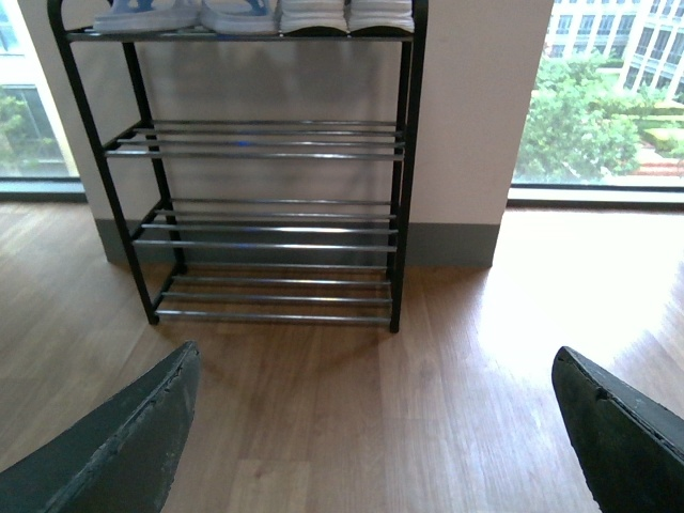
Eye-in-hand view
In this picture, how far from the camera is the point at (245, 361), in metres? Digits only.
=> 0.78
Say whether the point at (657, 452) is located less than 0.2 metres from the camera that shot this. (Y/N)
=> Y
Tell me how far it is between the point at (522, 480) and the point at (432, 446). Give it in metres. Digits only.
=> 0.13
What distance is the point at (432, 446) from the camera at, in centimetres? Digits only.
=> 64
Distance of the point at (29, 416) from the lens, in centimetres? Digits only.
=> 67
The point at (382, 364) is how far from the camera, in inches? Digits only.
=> 30
